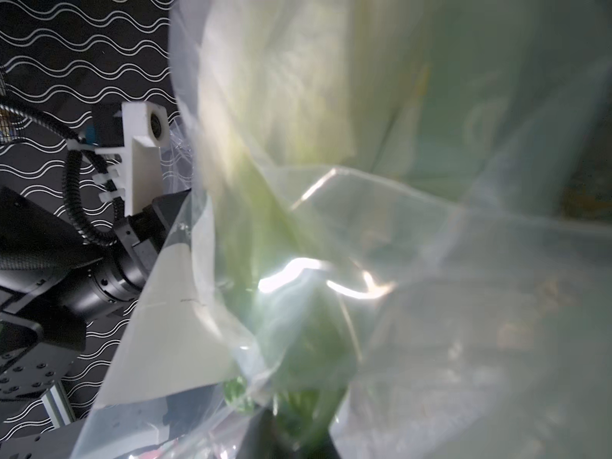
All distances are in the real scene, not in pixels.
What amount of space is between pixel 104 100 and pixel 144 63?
102 millimetres

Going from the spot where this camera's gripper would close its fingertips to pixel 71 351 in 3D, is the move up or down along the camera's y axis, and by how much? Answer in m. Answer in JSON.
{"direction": "down", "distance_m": 0.051}

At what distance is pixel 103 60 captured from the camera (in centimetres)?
45.3

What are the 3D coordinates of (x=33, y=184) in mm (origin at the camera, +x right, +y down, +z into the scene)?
(-510, -78, 447)

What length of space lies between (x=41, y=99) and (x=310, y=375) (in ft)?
2.078

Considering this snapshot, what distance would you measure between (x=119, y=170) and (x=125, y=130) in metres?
0.034

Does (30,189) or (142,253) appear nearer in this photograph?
(142,253)

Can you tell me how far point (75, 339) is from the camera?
0.219 m

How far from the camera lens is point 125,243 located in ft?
0.640

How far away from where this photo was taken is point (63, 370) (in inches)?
8.67

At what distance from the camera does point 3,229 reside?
163 mm

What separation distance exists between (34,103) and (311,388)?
639 millimetres

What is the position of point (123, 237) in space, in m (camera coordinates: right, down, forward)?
(-0.144, 0.006, 0.193)

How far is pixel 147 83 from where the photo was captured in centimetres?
50.0

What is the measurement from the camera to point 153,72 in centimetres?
49.9

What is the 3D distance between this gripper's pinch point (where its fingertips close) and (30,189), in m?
0.629

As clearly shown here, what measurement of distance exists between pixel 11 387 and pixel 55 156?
1.373ft

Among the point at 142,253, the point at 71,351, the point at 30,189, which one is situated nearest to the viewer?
the point at 142,253

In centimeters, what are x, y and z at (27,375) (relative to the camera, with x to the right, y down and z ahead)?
(-23.7, 11.6, 20.5)

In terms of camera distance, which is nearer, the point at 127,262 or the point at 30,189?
the point at 127,262

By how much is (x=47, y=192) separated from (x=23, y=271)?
0.416 metres

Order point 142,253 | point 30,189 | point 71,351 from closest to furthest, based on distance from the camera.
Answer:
point 142,253, point 71,351, point 30,189

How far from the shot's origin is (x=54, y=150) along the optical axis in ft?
1.475

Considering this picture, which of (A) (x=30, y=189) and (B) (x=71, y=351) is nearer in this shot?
(B) (x=71, y=351)

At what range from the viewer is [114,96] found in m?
0.476

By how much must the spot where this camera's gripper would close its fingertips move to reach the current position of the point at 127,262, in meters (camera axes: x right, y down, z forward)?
(-0.145, -0.023, 0.112)
